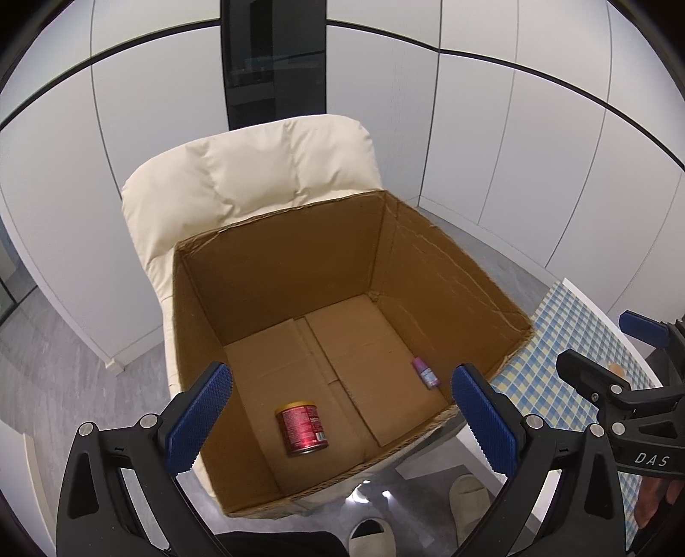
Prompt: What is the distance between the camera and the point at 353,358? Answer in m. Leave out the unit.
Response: 0.408

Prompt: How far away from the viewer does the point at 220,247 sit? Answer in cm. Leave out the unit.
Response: 28.8

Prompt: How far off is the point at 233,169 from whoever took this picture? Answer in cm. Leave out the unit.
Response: 41.4

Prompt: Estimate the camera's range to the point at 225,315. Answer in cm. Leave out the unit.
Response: 36.2

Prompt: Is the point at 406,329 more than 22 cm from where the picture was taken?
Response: yes

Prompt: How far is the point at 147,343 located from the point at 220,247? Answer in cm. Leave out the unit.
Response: 87.8

